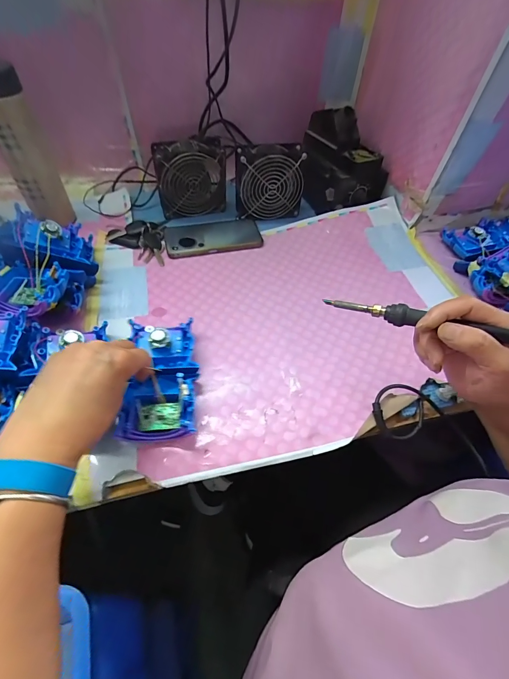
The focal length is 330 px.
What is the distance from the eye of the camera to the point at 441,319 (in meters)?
0.296

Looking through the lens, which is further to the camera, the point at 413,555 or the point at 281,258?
the point at 281,258

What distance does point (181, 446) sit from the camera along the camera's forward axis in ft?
1.193

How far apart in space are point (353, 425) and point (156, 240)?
1.399 feet

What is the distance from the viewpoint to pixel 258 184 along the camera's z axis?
0.568 meters

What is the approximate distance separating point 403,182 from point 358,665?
0.637 meters

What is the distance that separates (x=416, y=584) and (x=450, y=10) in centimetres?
60.0

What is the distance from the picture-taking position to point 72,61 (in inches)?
19.98

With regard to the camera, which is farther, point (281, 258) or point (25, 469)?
point (281, 258)

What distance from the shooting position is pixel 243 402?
0.402 metres

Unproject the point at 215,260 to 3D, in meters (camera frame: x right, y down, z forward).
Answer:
(-0.066, -0.133, 0.548)

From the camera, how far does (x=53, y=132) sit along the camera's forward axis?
1.865 ft

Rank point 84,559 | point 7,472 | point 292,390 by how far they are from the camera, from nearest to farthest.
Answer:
point 7,472 → point 292,390 → point 84,559

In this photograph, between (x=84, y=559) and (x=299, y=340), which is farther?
(x=84, y=559)

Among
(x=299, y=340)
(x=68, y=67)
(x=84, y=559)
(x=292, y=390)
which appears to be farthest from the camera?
(x=84, y=559)

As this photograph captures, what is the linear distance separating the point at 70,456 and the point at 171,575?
852mm

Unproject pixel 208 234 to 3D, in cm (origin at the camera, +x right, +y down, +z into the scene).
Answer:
(-8.2, -18.7, 58.1)

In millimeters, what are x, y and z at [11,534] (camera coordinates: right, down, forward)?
(-152, 122, 204)

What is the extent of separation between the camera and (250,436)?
377 mm

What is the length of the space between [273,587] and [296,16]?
916mm

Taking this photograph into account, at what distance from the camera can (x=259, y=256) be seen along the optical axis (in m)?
0.563

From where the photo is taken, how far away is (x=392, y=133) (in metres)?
0.622

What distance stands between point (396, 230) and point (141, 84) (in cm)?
50.6
